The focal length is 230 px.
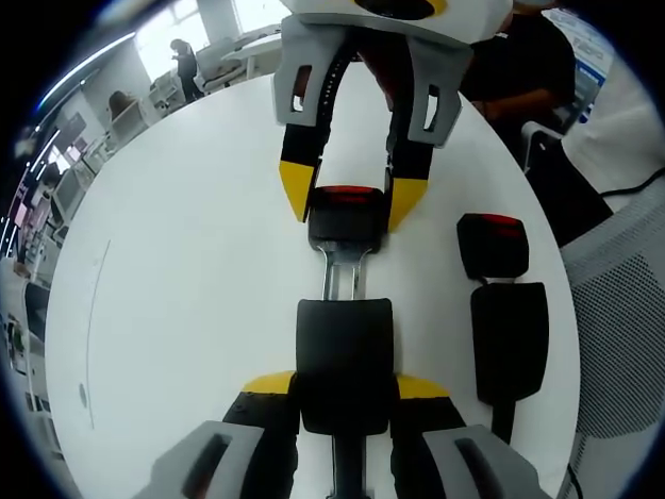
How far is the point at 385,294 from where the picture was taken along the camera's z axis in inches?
5.50

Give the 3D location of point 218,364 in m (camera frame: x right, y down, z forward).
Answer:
(-0.080, 0.077, 0.126)

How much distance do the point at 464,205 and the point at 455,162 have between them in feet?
0.196

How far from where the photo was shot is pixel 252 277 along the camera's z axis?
0.506ft

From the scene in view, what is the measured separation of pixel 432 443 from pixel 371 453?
8.0 centimetres

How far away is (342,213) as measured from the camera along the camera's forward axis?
0.143 meters

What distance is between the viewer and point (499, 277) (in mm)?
116

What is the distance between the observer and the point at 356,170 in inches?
7.62

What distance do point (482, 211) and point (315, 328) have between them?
167 millimetres

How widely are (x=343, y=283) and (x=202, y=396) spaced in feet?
0.431

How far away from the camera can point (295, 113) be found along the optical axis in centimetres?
10.6

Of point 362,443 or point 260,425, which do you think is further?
point 362,443

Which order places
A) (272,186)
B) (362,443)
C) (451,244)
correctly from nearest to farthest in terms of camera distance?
(362,443), (451,244), (272,186)

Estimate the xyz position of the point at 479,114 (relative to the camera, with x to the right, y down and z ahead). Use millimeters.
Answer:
(223, -218, 251)

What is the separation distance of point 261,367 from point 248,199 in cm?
14.0

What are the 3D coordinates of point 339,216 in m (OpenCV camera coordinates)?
(0.005, -0.021, 0.143)

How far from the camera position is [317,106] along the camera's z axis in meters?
0.103

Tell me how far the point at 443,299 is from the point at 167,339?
211mm

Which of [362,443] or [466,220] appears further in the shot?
[466,220]

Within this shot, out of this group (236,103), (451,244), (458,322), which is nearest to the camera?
(458,322)

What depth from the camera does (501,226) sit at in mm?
119

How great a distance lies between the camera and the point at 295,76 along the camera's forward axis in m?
0.092

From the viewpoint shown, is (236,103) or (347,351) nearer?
(347,351)
